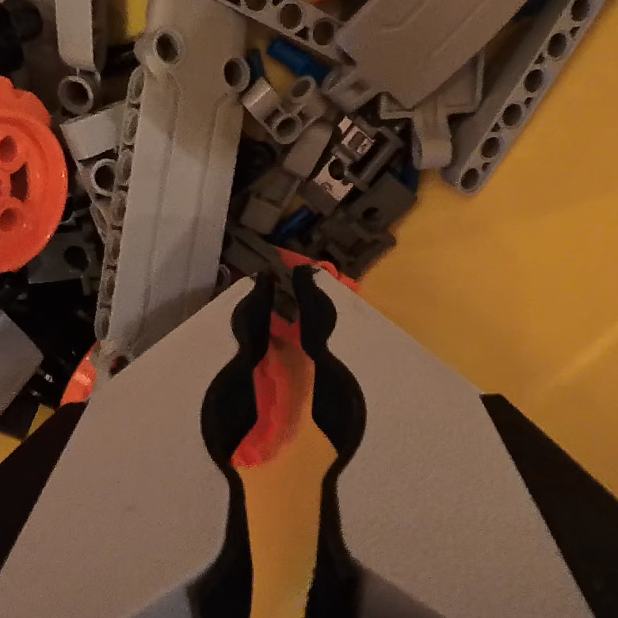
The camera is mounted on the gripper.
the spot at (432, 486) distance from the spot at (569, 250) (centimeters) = 6.7
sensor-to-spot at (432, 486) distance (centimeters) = 8.1
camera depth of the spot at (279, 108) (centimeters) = 14.3
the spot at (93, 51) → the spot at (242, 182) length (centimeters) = 4.6
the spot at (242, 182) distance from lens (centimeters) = 15.8
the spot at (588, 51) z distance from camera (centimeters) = 14.2
